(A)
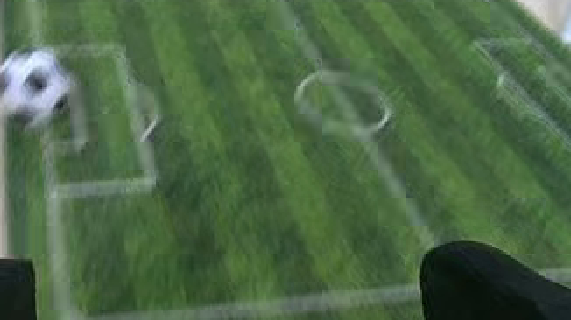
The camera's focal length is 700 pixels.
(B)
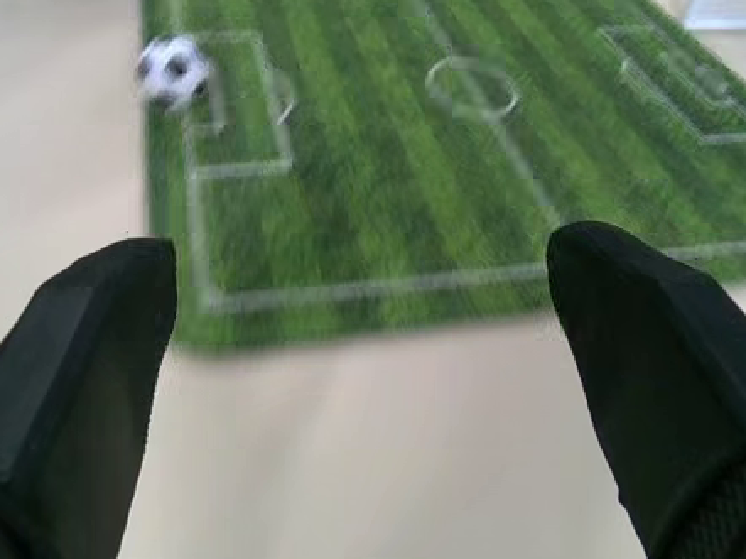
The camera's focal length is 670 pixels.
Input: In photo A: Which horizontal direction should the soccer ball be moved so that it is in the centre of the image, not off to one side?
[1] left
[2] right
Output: [2] right
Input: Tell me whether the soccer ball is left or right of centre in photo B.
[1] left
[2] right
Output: [1] left
